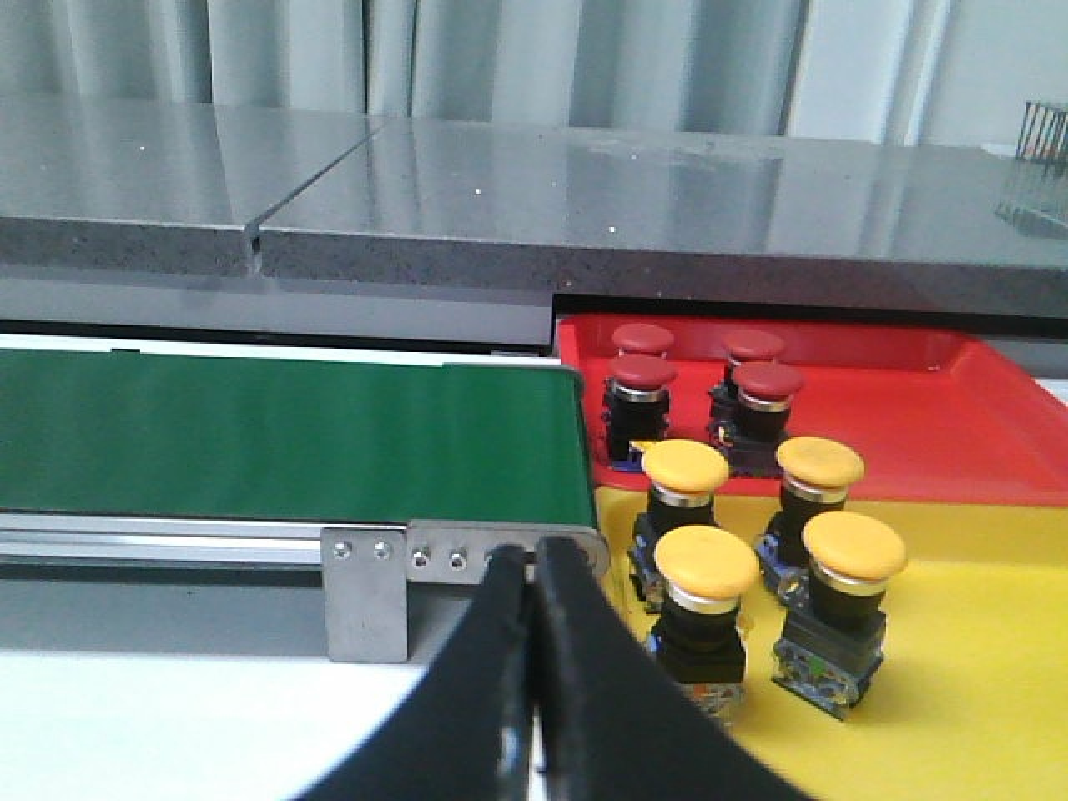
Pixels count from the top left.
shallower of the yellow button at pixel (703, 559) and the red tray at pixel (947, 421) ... the yellow button
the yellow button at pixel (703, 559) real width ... 3.6 centimetres
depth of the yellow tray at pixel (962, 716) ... 33.6 centimetres
